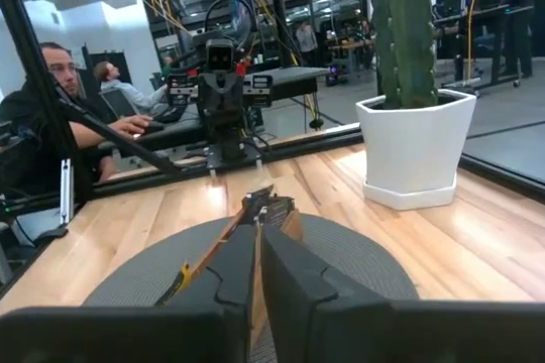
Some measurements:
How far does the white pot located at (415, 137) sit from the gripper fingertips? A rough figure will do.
38 centimetres in a straight line.

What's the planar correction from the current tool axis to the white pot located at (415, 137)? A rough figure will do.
Move 23 centimetres to the right and 3 centimetres down.

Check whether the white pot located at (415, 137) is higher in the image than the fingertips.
Yes.

